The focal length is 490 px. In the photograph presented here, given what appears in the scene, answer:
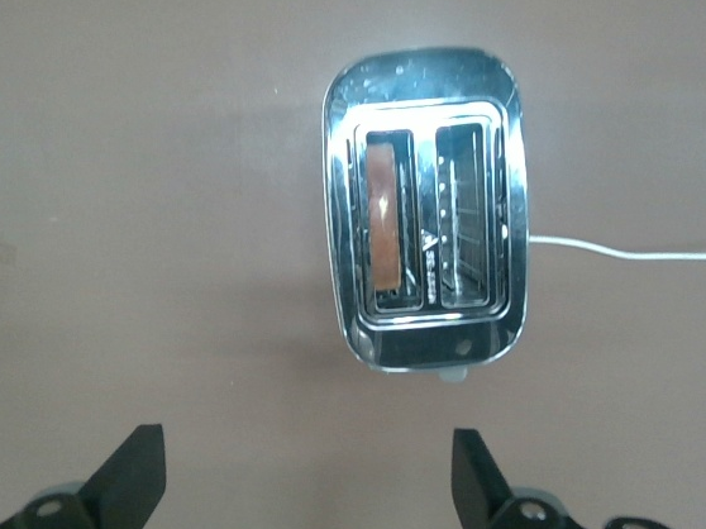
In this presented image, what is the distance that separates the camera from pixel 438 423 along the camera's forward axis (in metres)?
0.594

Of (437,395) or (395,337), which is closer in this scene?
(395,337)

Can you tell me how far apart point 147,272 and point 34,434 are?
0.252m

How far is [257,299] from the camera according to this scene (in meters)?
0.568

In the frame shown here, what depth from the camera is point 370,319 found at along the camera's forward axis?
386 millimetres

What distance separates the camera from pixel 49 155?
1.774ft

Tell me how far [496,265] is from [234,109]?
333mm

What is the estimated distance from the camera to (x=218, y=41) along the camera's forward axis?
20.69 inches

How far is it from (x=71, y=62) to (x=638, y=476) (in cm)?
82.4

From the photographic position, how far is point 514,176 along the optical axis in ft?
1.217

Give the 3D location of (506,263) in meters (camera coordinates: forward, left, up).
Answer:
(0.383, -0.120, 0.000)

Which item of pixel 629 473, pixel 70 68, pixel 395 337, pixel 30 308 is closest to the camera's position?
pixel 395 337

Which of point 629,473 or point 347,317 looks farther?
point 629,473

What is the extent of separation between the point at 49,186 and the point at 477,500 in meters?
0.585

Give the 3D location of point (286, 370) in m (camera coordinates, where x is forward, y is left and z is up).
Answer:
(0.581, 0.079, -0.125)

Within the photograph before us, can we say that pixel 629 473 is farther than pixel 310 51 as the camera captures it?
Yes

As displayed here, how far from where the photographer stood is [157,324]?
57.1 cm

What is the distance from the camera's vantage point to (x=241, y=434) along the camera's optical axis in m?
0.593

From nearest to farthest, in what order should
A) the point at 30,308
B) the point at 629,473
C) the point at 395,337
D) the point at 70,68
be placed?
the point at 395,337 < the point at 70,68 < the point at 30,308 < the point at 629,473

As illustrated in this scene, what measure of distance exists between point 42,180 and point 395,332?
44.3 cm

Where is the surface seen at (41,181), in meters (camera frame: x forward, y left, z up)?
(0.545, 0.354, 0.094)

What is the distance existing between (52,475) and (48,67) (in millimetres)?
485

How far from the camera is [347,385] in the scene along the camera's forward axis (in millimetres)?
585
